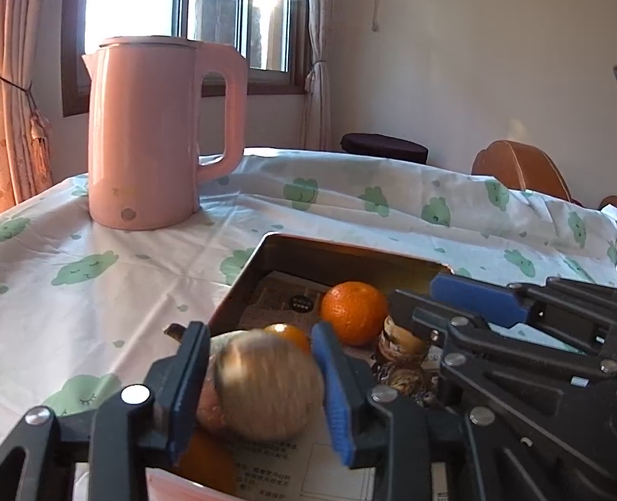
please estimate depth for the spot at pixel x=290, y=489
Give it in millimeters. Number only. 128
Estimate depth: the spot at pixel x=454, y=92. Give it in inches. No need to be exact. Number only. 84
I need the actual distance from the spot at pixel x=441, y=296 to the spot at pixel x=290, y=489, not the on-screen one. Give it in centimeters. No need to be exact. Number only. 12
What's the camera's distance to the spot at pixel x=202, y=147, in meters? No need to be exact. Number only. 1.45
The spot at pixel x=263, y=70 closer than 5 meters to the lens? Yes
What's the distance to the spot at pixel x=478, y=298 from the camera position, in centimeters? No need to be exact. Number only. 15
